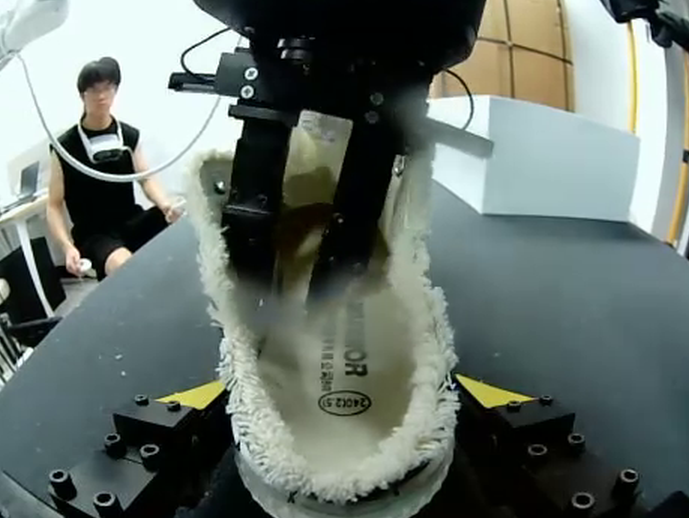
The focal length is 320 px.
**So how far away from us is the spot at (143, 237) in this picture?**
roughly 1159 millimeters

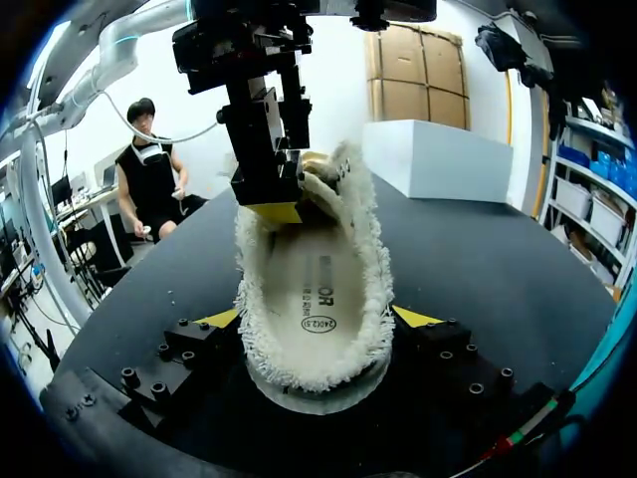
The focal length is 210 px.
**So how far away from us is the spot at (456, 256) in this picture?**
roughly 187 millimeters

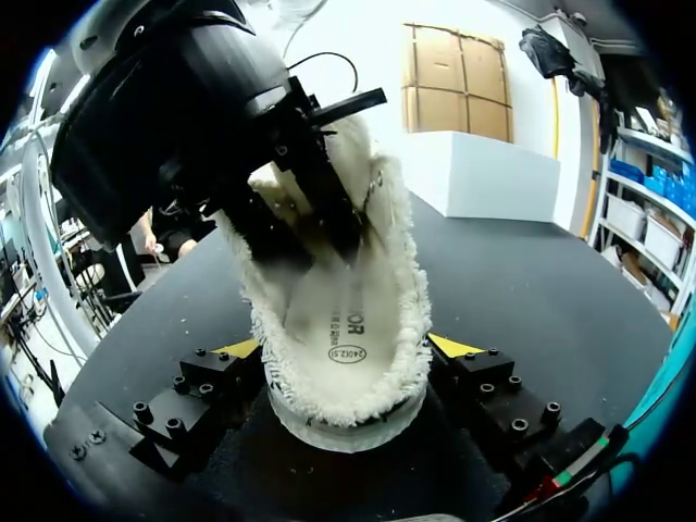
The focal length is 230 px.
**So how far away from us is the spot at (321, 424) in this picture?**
roughly 62 millimeters

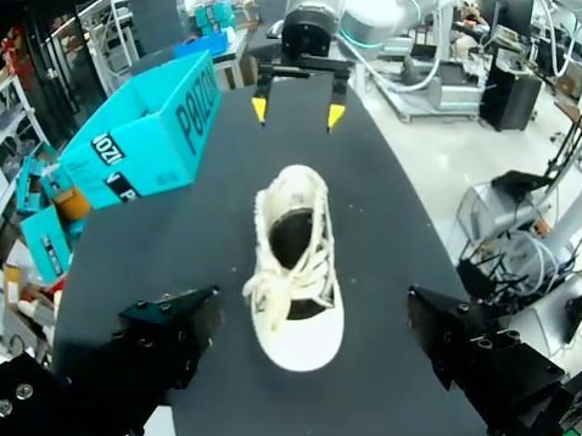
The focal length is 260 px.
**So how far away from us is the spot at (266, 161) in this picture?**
roughly 462 millimeters

